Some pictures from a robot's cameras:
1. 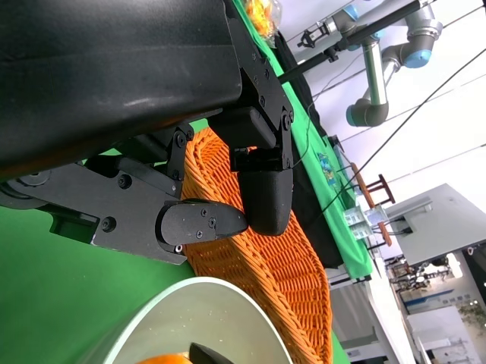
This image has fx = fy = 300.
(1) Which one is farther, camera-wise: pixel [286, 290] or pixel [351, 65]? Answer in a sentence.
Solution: Of pixel [286, 290] and pixel [351, 65], the more remote from the camera is pixel [351, 65].
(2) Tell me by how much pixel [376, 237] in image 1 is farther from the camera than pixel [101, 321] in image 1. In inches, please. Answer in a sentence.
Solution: Behind pixel [101, 321] in image 1, at a greater camera distance, sits pixel [376, 237] in image 1, by 34.6 inches.
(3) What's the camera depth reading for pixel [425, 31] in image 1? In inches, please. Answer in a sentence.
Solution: The camera sees pixel [425, 31] in image 1 at a depth of 52.0 inches.
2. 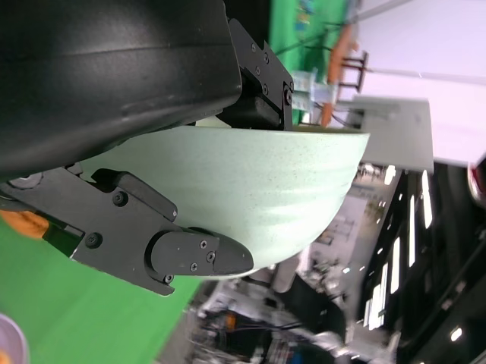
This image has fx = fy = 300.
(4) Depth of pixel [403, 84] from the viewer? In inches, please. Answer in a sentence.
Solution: Pixel [403, 84] sits 60.4 inches from the camera.
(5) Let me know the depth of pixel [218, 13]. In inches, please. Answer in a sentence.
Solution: The depth of pixel [218, 13] is 3.4 inches.
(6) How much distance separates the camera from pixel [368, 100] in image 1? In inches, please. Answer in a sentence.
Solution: From where the picture was taken, pixel [368, 100] in image 1 is about 54.1 inches away.
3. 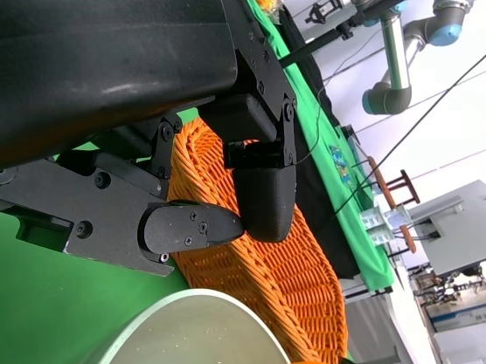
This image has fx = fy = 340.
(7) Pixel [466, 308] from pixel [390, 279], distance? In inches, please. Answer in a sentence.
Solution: The 3D distance between pixel [466, 308] and pixel [390, 279] comes to 234.6 inches.
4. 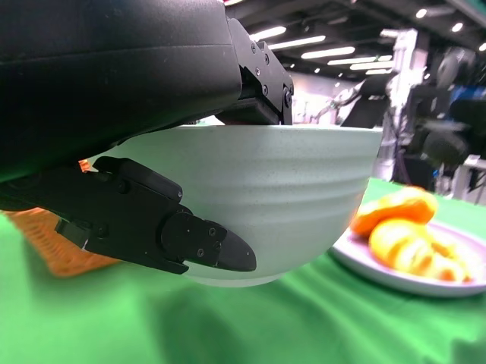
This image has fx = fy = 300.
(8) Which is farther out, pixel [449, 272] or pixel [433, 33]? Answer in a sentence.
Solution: Of the two, pixel [449, 272] and pixel [433, 33], the farther is pixel [433, 33].
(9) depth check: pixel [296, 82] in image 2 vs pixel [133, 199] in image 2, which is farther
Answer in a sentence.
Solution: As for pixel [296, 82] in image 2 and pixel [133, 199] in image 2, the farther away is pixel [296, 82] in image 2.
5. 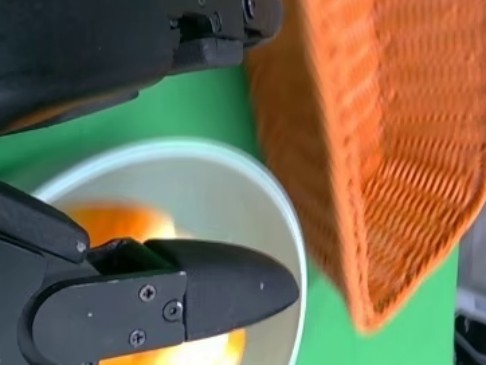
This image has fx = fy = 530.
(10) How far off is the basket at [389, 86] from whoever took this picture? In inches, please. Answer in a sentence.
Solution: Looking through the camera, the basket at [389, 86] is about 17.1 inches away.
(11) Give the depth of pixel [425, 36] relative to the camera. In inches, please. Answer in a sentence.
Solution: The camera sees pixel [425, 36] at a depth of 16.1 inches.
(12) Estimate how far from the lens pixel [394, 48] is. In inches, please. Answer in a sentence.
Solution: The estimated depth of pixel [394, 48] from the camera is 16.5 inches.
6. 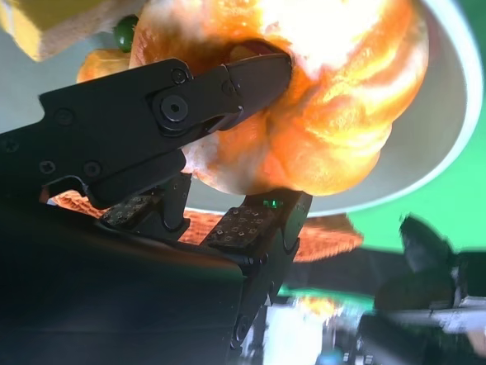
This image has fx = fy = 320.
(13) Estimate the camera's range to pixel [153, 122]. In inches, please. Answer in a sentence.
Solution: Relative to the camera, pixel [153, 122] sits at a depth of 3.0 inches.
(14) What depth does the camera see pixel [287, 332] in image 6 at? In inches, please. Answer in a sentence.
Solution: The estimated depth of pixel [287, 332] in image 6 from the camera is 60.5 inches.
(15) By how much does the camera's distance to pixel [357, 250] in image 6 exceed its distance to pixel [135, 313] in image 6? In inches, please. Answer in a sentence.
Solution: The camera's distance to pixel [357, 250] in image 6 is greater than its distance to pixel [135, 313] in image 6 by 33.3 inches.
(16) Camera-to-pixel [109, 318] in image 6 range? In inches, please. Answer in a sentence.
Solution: Looking through the camera, pixel [109, 318] in image 6 is about 2.1 inches away.
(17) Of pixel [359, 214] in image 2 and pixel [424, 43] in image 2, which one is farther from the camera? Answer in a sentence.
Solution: Depth comparison of pixel [424, 43] in image 2 and pixel [359, 214] in image 2: the farther is pixel [359, 214] in image 2.
